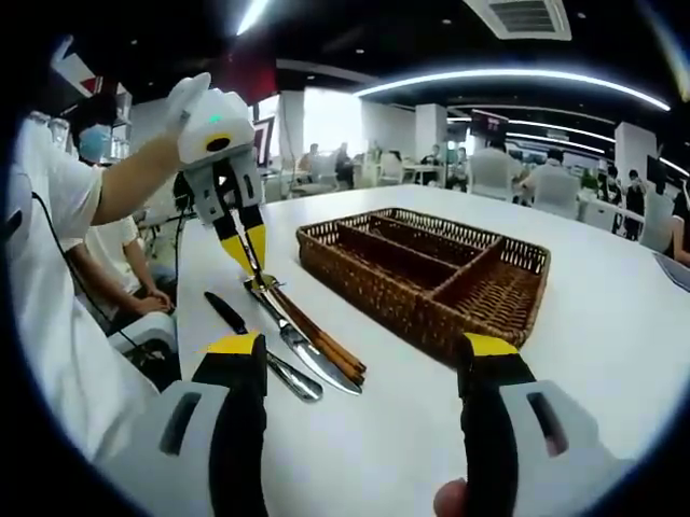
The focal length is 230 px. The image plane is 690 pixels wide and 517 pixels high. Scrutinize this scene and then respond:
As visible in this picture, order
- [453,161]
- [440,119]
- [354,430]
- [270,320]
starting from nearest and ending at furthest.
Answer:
[354,430], [270,320], [453,161], [440,119]

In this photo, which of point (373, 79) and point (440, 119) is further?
point (440, 119)

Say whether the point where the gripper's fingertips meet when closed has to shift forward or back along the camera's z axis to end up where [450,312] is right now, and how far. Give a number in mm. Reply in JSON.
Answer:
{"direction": "forward", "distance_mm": 42}

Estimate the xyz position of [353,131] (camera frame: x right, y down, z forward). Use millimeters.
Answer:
(-128, -2473, 4784)

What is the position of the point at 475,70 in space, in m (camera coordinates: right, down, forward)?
(2.037, -2.968, 2.754)

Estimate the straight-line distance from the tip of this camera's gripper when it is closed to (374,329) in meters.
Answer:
0.102

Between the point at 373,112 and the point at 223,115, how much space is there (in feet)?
18.607

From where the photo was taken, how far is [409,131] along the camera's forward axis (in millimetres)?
5579

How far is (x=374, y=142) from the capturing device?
5114mm

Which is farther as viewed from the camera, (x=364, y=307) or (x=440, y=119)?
(x=440, y=119)

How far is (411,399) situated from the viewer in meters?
0.142

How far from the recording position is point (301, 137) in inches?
165.01

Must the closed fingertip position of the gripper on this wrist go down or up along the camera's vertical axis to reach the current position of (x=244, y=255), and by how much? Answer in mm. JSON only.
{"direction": "up", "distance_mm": 42}

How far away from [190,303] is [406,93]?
19.474 feet

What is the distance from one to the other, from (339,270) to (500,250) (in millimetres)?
269

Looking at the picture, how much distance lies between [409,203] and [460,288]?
1.956 ft

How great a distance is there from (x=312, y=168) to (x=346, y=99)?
256.3 centimetres

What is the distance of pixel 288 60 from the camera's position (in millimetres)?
2976

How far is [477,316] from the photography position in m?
0.223

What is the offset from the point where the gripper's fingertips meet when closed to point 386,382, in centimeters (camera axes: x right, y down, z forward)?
(1.1, 6.0, 3.2)

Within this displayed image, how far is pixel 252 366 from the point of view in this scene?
79 millimetres

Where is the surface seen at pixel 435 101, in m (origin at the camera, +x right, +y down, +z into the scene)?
(1.916, -3.505, 4.765)

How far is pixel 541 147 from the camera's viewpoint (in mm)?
3538

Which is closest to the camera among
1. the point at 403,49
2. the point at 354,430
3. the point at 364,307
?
the point at 354,430

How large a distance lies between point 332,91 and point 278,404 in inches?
212.41

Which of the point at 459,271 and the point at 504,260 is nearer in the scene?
the point at 459,271

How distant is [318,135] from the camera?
14.381 ft
